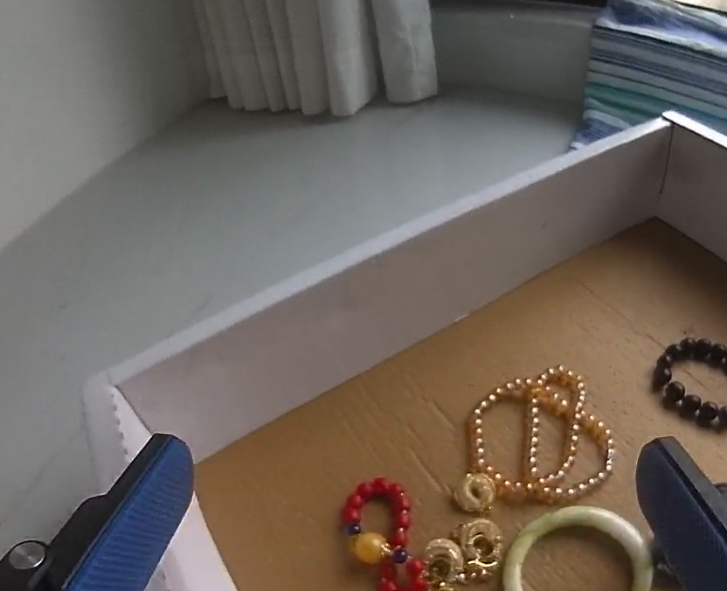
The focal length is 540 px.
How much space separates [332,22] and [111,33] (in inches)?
13.04

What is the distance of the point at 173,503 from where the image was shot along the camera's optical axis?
10.5cm

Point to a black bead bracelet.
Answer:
[707, 385]

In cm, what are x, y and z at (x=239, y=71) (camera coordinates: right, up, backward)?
(-18.7, 32.7, -73.3)

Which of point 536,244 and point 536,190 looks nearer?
point 536,190

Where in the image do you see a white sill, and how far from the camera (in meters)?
(207,199), 0.603 meters

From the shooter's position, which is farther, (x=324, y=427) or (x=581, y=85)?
(x=581, y=85)

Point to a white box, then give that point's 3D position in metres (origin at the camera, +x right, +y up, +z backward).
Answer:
(382, 278), at (0.011, 0.010, -0.325)

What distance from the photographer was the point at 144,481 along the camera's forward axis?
95 mm

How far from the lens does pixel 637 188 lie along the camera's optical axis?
0.408 meters

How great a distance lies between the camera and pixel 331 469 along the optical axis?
1.042 ft

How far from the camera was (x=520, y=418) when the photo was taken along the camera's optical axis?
32.0 centimetres

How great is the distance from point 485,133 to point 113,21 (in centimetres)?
54.9

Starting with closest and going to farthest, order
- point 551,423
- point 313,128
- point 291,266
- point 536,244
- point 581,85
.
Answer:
point 551,423 → point 536,244 → point 291,266 → point 581,85 → point 313,128

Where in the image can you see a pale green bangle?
[578, 577]

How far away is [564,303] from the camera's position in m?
0.384

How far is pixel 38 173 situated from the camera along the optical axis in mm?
642

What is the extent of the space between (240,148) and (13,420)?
44.4 centimetres

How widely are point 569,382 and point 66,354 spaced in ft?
1.399

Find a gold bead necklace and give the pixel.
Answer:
(539, 440)

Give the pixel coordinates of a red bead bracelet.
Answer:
[384,536]

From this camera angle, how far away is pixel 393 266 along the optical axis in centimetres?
32.4

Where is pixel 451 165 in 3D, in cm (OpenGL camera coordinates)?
(9.4, 14.1, -57.1)
